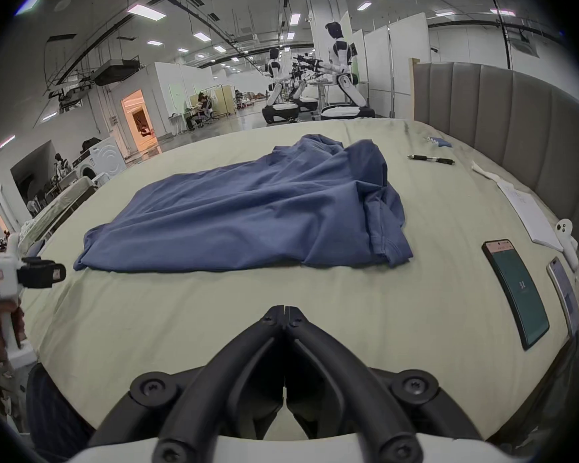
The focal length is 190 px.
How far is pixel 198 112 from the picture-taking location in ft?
18.018

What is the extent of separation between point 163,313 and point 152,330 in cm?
2.5

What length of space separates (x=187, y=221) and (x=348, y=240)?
23.2 centimetres

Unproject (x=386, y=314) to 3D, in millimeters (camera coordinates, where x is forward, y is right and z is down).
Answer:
(150, 89, 76)

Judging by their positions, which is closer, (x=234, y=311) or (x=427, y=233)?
(x=234, y=311)

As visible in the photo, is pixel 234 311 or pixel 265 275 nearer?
pixel 234 311

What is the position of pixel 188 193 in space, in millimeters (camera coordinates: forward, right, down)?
(359, -212, -79)

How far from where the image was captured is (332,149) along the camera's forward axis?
0.372 m

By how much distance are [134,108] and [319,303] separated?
29.072 feet

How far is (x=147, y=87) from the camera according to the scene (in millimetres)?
4080

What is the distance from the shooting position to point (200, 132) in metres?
4.755

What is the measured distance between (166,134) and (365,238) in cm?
785.3

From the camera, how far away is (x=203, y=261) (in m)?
0.219

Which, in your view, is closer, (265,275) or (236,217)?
(265,275)

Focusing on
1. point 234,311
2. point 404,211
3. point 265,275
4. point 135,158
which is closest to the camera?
point 234,311

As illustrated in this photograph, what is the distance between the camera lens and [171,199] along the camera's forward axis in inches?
13.81

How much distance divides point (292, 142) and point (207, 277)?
50.8 centimetres

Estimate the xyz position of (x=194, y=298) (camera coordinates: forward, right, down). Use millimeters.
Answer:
(184, -104, 74)

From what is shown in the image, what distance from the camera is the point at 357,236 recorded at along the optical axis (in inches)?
7.83

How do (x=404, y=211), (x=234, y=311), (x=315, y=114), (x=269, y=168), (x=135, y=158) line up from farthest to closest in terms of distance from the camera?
(x=135, y=158), (x=315, y=114), (x=269, y=168), (x=404, y=211), (x=234, y=311)

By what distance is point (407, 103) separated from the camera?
2.055 m

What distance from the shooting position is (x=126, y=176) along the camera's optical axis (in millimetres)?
729

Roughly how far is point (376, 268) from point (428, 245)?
86 millimetres
